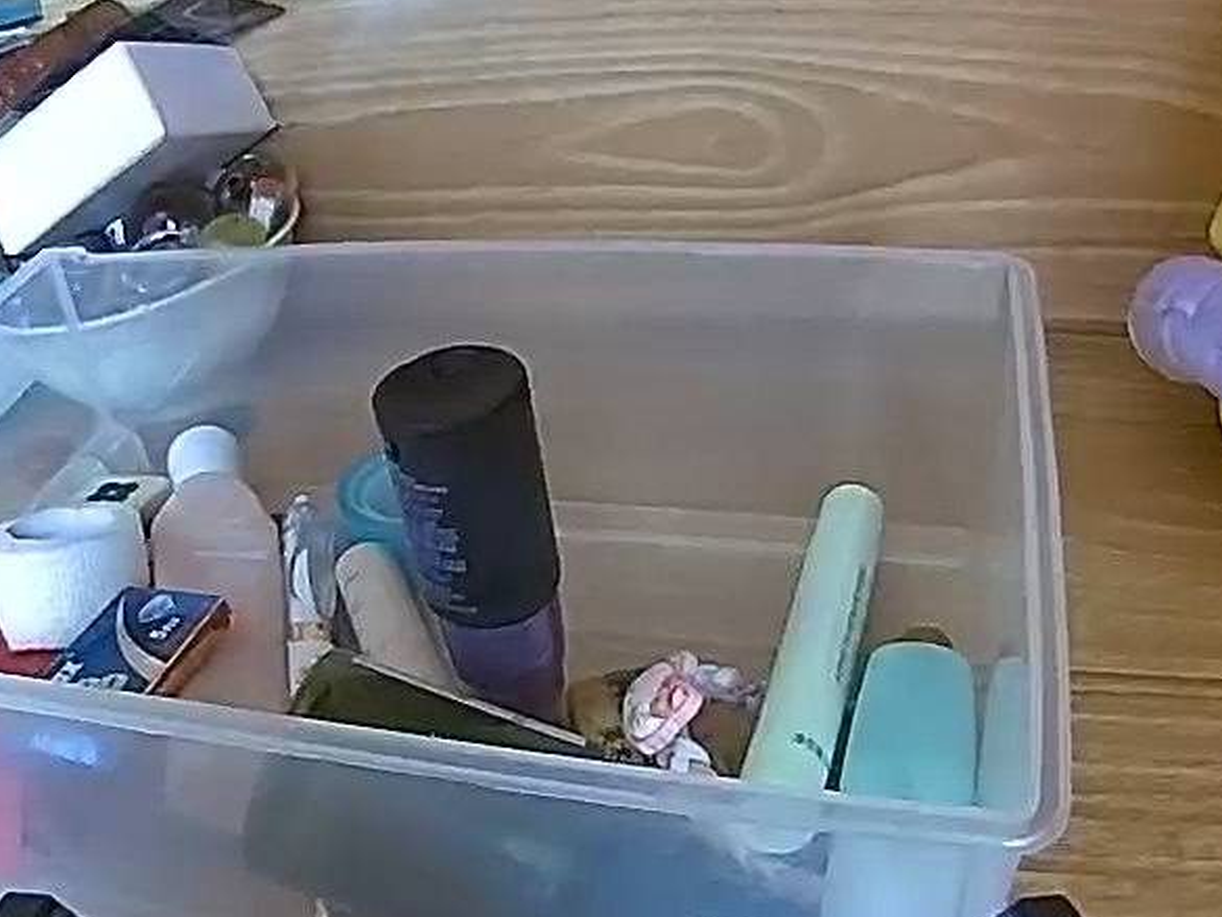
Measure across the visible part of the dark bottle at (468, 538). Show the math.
True size ≈ 2.5 cm
Edges: (405, 550), (553, 524)
Size in pixels = √((553 - 405)² + (550 - 524)²) = 150 px
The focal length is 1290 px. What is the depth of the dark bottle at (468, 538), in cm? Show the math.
Depth = focal length × true size / size in pixels = 1290 × 2.5 / 150 = 21.5 cm
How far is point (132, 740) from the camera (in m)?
0.186
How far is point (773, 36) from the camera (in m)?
0.351
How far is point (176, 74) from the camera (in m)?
0.361
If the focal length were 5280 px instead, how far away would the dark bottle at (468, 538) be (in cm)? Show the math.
Depth = focal length × true size / size in pixels = 5280 × 2.5 / 150 = 88.0 cm
